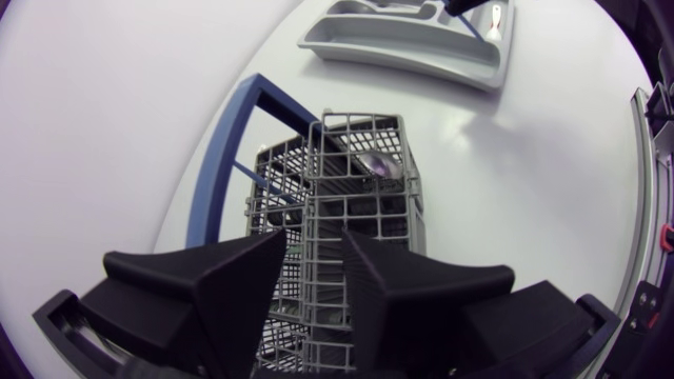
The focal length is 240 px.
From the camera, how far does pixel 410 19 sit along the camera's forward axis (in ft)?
1.002

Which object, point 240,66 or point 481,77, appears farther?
point 240,66

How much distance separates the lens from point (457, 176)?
0.247m

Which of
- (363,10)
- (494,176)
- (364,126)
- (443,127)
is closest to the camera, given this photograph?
(364,126)

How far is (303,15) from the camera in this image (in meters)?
0.573

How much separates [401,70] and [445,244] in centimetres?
26.4

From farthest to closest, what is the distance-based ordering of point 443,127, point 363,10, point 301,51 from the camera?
point 301,51 → point 363,10 → point 443,127

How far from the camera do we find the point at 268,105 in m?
0.152

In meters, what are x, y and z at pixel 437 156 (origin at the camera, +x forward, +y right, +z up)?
(0.268, 0.134, 0.019)

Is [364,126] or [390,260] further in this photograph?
[364,126]

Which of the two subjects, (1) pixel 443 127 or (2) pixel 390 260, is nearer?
(2) pixel 390 260

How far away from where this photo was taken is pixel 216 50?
1.744 feet

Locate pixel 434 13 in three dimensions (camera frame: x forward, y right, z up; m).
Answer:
(0.311, 0.183, 0.270)

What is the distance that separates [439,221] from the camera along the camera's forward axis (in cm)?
24.0

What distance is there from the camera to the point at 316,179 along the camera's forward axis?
0.570 ft

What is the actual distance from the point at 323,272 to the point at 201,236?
9.4 centimetres

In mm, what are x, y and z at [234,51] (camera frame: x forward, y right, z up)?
(573, -260, 339)

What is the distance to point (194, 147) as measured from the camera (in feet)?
1.899

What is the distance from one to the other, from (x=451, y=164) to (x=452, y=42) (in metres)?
0.194

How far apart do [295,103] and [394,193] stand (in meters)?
0.093

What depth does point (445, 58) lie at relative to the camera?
12.00 inches

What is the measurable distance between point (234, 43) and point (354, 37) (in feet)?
1.177

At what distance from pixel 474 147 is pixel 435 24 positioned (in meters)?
0.196
